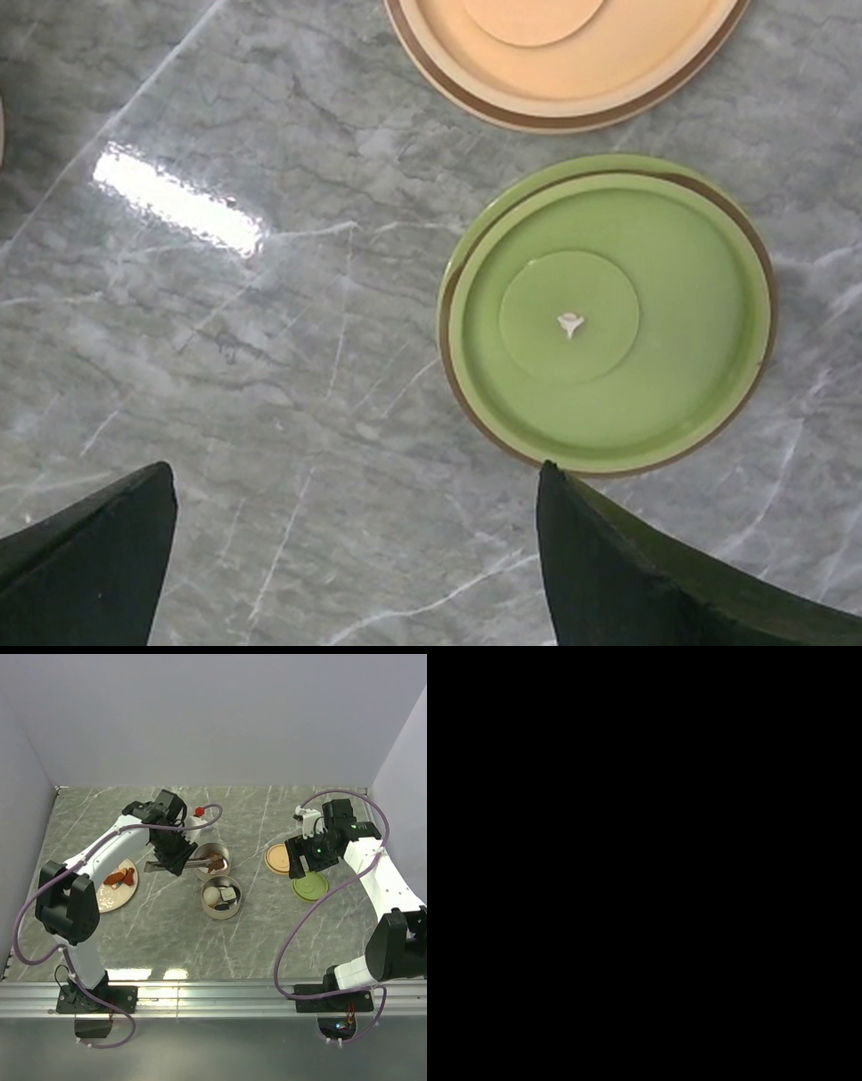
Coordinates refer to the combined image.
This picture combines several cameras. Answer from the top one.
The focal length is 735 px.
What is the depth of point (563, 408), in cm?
26.7
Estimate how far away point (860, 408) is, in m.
0.259
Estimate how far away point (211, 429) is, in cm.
30.3
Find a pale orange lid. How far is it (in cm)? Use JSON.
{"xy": [568, 14], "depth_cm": 21.6}
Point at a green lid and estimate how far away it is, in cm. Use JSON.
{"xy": [606, 313], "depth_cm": 24.8}
